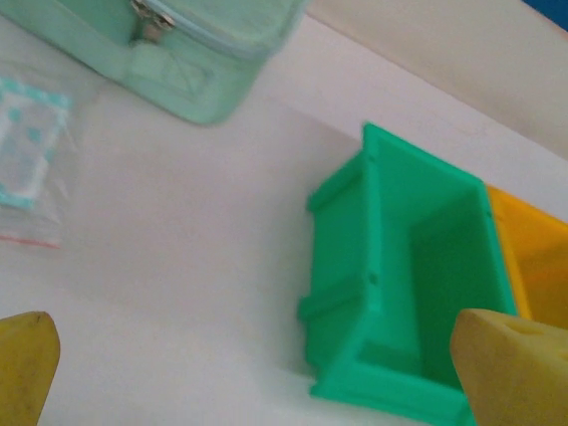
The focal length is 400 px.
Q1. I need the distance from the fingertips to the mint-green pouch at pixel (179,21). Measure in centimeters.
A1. 21.1

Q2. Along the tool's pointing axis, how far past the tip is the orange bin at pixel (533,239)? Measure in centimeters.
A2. 23.4

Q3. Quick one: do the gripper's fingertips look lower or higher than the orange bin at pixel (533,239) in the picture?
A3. lower

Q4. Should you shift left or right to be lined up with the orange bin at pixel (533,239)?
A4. right

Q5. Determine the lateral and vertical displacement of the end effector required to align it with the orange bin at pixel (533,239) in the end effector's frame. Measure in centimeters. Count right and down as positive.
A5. (26.0, 12.9)

